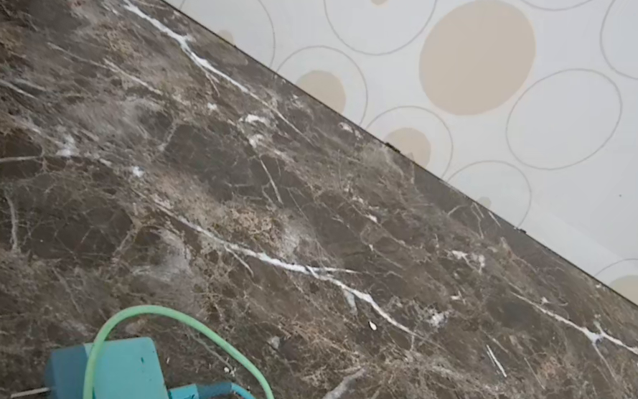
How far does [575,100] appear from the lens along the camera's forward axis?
510 mm

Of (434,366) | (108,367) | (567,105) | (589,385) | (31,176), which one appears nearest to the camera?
(108,367)

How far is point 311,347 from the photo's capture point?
11.70 inches

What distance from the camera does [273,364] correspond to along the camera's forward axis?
0.28 meters

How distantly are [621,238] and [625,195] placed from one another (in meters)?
0.06

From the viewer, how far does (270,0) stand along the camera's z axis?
491 mm

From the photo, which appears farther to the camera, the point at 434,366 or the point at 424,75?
the point at 424,75

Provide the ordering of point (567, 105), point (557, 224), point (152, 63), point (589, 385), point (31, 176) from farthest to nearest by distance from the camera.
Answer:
point (557, 224), point (567, 105), point (589, 385), point (152, 63), point (31, 176)

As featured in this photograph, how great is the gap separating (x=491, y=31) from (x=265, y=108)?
0.23 meters

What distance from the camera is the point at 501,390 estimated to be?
0.36 meters

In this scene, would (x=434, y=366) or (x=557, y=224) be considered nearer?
(x=434, y=366)

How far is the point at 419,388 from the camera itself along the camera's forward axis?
0.32 metres

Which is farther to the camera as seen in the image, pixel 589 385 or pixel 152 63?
pixel 589 385

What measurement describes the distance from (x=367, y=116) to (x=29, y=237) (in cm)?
37.6

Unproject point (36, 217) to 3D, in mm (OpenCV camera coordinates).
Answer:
(-157, 10, 256)

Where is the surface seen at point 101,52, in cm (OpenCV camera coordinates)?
(-16.7, -10.3, 37.1)

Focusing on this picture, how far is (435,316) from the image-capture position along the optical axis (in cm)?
37.9

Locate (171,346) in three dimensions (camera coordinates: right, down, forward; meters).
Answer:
(-0.081, 0.075, 0.249)

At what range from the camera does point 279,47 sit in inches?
20.27

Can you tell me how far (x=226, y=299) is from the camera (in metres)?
0.29

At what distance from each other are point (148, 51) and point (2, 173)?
0.17 metres

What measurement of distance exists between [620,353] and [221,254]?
0.42 metres

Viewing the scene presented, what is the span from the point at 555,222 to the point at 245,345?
452mm
